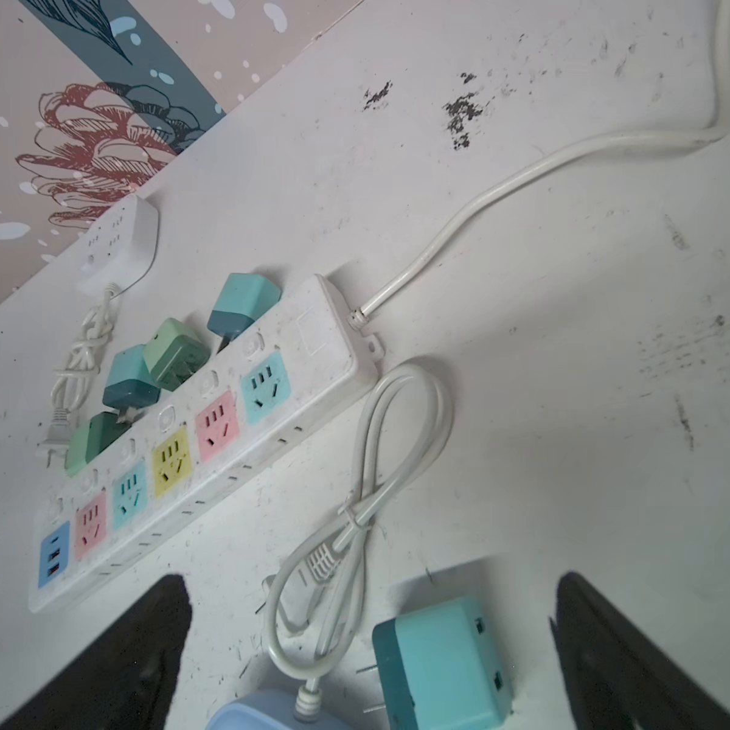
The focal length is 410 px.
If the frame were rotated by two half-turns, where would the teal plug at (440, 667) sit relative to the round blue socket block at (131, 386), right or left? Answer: Right
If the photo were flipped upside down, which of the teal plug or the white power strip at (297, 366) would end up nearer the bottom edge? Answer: The white power strip
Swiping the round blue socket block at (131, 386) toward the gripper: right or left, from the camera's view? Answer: Right
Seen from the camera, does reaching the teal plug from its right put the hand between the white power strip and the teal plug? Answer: No
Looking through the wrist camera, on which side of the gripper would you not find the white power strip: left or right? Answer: Right
